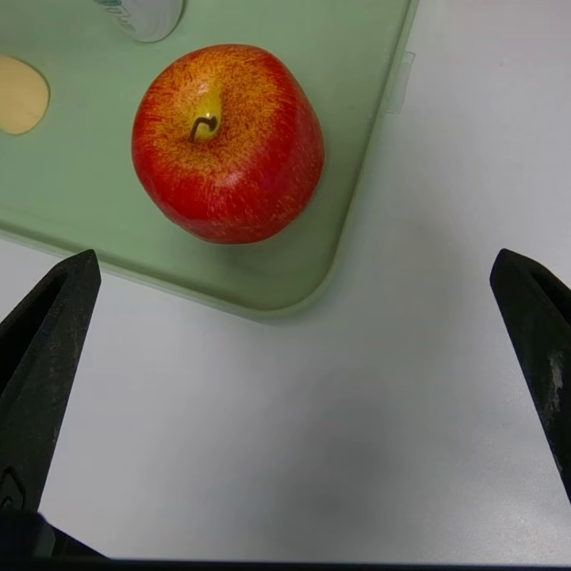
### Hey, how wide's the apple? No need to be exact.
About 7 centimetres, judging by the image.

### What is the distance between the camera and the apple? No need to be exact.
It's 19 centimetres away.

